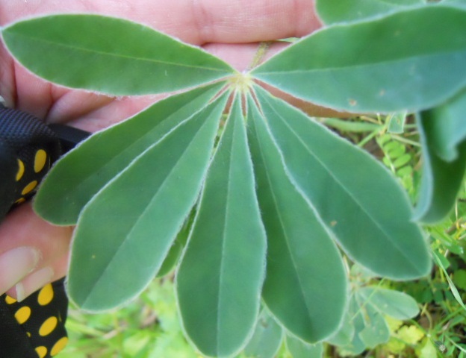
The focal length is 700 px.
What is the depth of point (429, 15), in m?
0.129
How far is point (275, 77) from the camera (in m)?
0.158
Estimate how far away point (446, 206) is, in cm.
12.8
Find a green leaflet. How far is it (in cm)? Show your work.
Position in the image: (295, 246)
Endpoints: (250, 98), (322, 338)
Size in pixels = sqrt((322 - 250)**2 + (338 - 98)**2) = 251 px
Physical size ~ 5.7 cm
Distance = focal length * physical size / size in pixels = 700 * 5.7 / 251 = 15.9 cm
